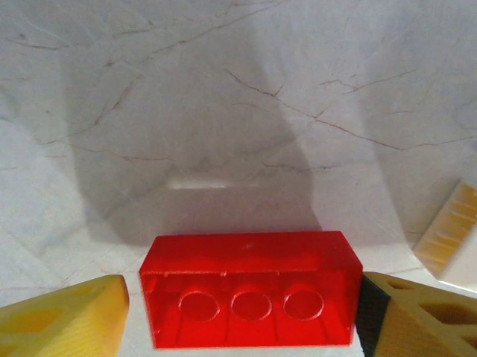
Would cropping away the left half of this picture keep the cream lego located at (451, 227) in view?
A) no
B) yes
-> B) yes
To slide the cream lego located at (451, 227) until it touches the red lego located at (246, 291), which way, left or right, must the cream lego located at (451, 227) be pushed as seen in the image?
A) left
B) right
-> A) left
